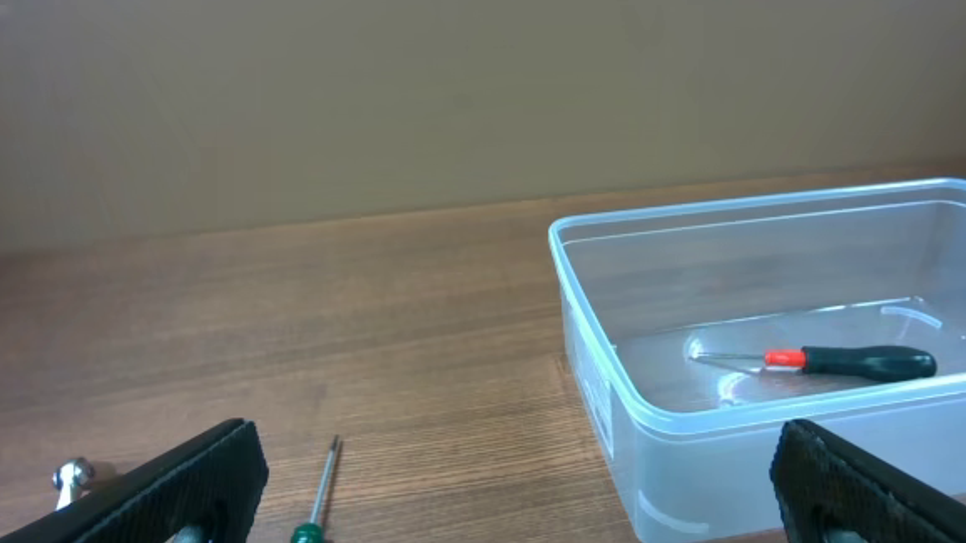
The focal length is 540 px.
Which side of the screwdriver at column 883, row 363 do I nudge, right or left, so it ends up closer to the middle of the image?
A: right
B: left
A
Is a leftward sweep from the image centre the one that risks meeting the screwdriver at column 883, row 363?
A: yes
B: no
B
